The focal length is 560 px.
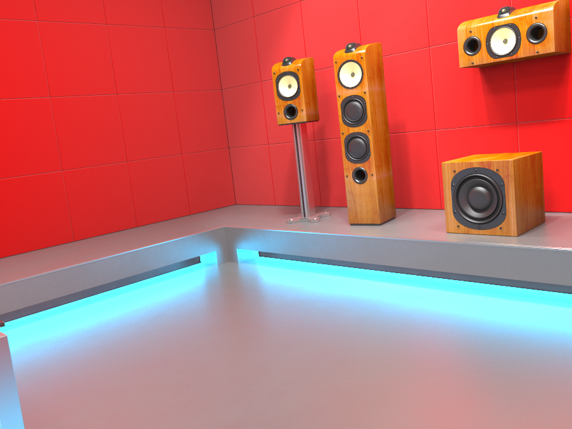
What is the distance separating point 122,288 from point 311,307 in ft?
4.53

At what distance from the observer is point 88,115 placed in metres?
3.96

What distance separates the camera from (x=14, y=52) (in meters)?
3.59

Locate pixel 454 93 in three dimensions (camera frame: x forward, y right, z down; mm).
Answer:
(3348, 1002, -720)

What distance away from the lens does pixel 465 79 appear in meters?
3.29

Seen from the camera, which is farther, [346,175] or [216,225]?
[216,225]

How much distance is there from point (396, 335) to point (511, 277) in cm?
63

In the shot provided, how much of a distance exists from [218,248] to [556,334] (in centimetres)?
226

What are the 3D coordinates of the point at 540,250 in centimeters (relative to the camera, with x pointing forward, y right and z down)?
(238, 107, 15)

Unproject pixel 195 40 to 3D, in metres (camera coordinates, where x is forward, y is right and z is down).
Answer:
(4.60, -0.75, -1.43)

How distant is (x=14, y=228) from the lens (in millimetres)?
3627

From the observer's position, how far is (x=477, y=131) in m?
3.30

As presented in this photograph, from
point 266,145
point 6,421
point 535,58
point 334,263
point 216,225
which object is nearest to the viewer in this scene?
point 6,421

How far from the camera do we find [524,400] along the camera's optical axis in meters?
1.67

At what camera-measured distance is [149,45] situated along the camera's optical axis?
14.1ft

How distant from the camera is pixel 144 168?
429 centimetres

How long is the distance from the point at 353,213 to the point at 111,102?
2.01 metres

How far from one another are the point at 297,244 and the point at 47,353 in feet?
4.93

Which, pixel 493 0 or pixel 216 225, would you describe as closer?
pixel 493 0

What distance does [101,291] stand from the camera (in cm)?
343

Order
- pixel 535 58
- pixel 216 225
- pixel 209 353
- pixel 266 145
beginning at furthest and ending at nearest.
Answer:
pixel 266 145 > pixel 216 225 > pixel 535 58 > pixel 209 353

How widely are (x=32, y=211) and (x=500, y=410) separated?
3151 millimetres

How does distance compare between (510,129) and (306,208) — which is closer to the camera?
(510,129)
